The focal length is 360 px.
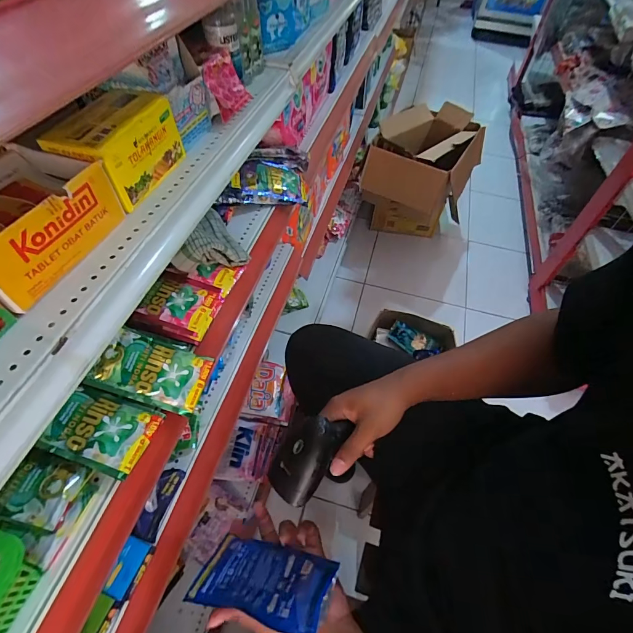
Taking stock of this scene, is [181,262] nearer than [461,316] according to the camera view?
Yes

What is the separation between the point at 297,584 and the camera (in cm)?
40.8

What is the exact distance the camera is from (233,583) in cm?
41.4

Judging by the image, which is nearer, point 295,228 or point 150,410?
point 150,410

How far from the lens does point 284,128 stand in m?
0.655

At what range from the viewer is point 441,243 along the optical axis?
1583 millimetres

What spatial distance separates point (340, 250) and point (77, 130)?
1.108 metres

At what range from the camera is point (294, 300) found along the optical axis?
46.05 inches

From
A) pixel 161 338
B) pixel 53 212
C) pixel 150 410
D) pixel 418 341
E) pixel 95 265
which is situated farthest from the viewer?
pixel 418 341

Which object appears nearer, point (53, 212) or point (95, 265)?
point (53, 212)

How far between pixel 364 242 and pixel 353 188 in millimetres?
231

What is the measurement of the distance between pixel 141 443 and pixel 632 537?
1.360ft

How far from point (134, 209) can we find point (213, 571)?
418 mm

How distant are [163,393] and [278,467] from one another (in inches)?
6.16

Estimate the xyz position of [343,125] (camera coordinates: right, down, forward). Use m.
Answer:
(0.083, -0.594, 1.123)

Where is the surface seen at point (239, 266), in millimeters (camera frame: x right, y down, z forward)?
(-112, -72, 525)

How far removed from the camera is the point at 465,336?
54.07 inches

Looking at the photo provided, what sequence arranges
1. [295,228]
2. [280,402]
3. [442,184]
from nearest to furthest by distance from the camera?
[295,228] → [280,402] → [442,184]

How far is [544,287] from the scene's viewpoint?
1.324m

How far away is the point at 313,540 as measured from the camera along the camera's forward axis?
1.507 ft

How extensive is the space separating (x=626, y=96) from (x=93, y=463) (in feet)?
5.911

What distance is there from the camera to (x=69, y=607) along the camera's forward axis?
0.344 m

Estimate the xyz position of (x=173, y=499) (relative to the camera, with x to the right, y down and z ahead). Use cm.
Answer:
(-20.5, 26.2, 51.8)
